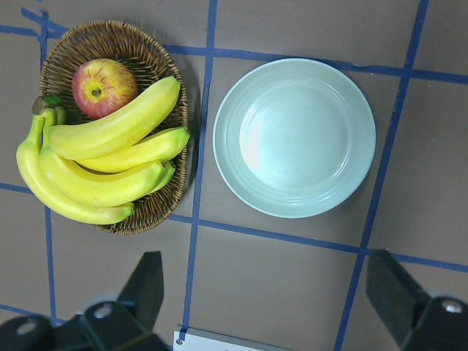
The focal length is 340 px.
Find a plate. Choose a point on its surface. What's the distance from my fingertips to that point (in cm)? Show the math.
Where the fingertips would meet: at (264, 257), depth ~ 15.9 cm
Plate: at (295, 129), depth ~ 43.1 cm
Forward = object depth - fingertip depth = 43.1 - 15.9 = 27.2 cm
Right of the fingertips ~ 5.8 cm
Down from the fingertips ~ -9.5 cm
Distance = sqrt(forward**2 + right**2 + down**2) = sqrt(27.2**2 + 5.8**2 + (-9.5)**2) = 29.4 cm
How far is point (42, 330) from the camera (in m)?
0.092
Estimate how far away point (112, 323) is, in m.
0.093
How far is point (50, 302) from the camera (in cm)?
58.8
